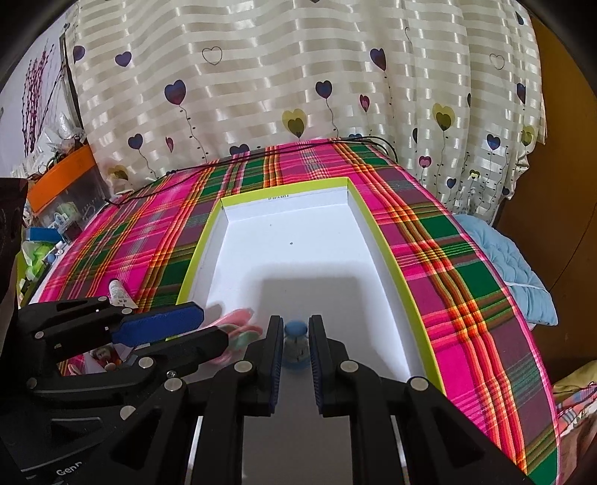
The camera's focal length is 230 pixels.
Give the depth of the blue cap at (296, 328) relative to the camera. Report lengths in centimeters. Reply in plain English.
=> The distance from the camera to the blue cap at (296, 328) is 12.1 centimeters.
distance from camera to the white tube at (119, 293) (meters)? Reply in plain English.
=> The z-distance from the camera to the white tube at (119, 293) is 0.194 meters.
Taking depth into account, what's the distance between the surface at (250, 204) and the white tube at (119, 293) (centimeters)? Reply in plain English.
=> Between the surface at (250, 204) and the white tube at (119, 293), the distance is 18.2 centimeters.
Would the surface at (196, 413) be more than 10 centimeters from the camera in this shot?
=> No.
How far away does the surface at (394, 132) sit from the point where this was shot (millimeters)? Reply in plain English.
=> Along the camera's viewing axis, the surface at (394, 132) is 490 millimeters out.
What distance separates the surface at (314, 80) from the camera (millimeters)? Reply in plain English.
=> From the viewpoint of this photo, the surface at (314, 80) is 395 millimeters away.
